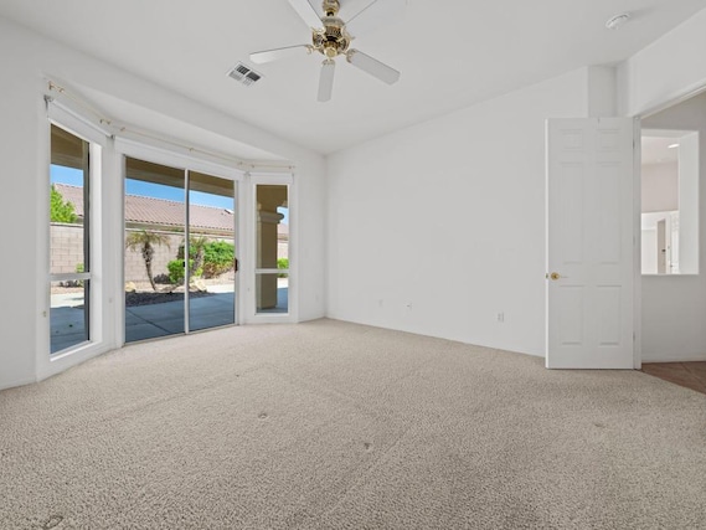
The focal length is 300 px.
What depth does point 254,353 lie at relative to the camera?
3465 millimetres

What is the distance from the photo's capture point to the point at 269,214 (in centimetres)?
523

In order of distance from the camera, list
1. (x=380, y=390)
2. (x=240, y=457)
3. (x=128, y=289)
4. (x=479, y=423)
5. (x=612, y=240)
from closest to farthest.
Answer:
(x=240, y=457) → (x=479, y=423) → (x=380, y=390) → (x=612, y=240) → (x=128, y=289)

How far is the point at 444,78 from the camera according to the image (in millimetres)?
3304

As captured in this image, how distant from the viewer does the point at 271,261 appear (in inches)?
206

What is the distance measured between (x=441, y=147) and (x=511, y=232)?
5.01 feet

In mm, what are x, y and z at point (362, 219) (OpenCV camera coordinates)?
(153, -787, 5130)

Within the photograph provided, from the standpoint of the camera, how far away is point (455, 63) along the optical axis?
3.04m

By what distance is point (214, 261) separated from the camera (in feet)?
24.5

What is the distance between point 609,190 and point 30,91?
541cm

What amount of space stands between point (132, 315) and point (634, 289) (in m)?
7.53

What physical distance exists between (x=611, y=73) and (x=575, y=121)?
677 mm

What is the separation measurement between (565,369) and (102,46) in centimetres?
541

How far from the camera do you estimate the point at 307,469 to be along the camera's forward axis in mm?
1526

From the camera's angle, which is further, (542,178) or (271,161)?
(271,161)

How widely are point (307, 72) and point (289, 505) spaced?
3579 mm

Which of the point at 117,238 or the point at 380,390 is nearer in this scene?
the point at 380,390

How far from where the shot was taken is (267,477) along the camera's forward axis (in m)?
1.46

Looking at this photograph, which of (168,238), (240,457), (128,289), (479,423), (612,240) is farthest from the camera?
(168,238)

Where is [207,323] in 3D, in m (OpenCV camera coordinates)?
(-2.64, 1.05, 5.29)

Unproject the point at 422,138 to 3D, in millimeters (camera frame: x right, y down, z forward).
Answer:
(993, -1836, 4366)

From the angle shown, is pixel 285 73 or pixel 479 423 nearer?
pixel 479 423

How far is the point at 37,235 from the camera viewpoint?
2.53 meters
